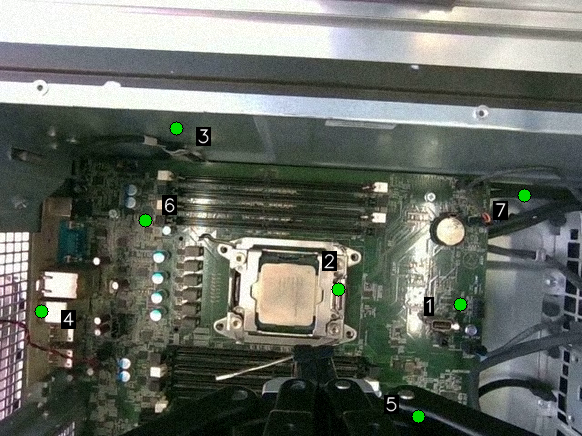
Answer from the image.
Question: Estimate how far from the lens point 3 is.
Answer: 193 mm

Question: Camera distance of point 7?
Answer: 273 mm

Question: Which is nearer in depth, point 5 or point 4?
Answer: point 5

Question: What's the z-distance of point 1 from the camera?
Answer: 260 mm

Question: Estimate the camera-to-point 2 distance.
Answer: 254 mm

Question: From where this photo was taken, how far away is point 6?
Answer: 262 mm

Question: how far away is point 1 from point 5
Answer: 182 mm

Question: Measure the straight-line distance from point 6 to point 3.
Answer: 95 mm

